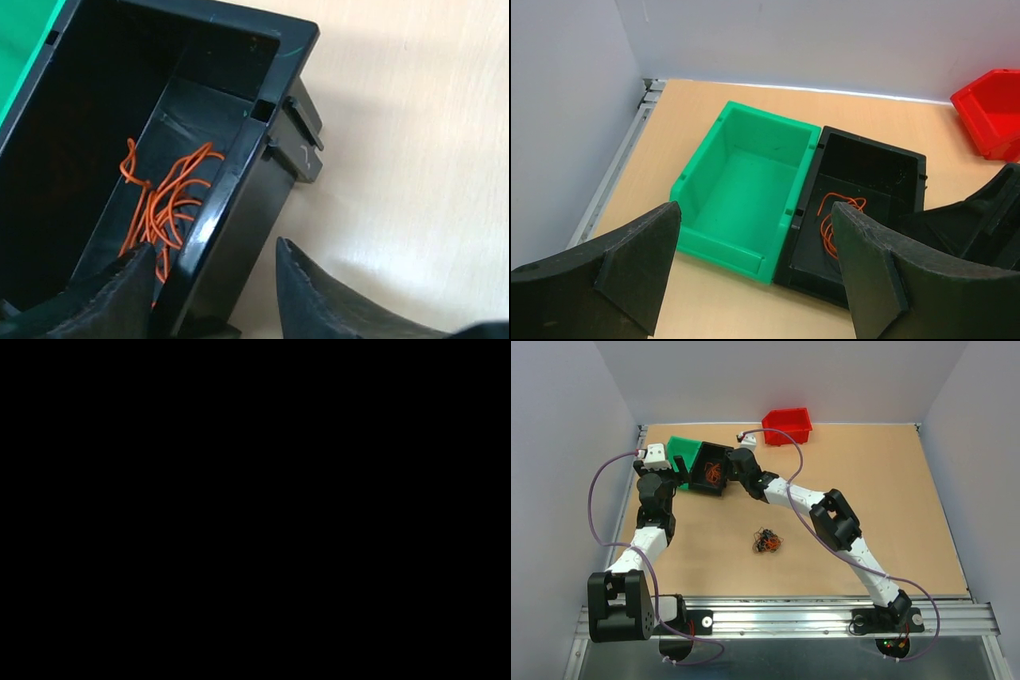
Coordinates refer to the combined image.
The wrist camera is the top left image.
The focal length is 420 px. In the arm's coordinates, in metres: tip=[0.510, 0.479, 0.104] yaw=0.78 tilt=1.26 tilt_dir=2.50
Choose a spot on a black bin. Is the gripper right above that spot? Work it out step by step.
Black bin: at (196, 12)
Going straight down, the gripper lands at: (214, 251)
Offset right in the image: about 0.004 m
Offset up in the image: about 0.085 m
Image right, in the arm's axes = (cos(yaw), sin(yaw)) = (cos(0.78), sin(0.78)) = (0.711, 0.703)
Image up, in the arm's axes = (-sin(yaw), cos(yaw)) = (-0.703, 0.711)
Move = offset right * image right + offset up * image up = 0.004 * (0.711, 0.703) + 0.085 * (-0.703, 0.711) = (-0.057, 0.063) m
Target = tip + move = (0.510, 0.479) + (-0.057, 0.063) = (0.453, 0.542) m
Length of the move = sqrt((-0.057)^2 + 0.063^2) = 0.085 m
Lined up (within 0.02 m)? 0.085 >= 0.02, so no
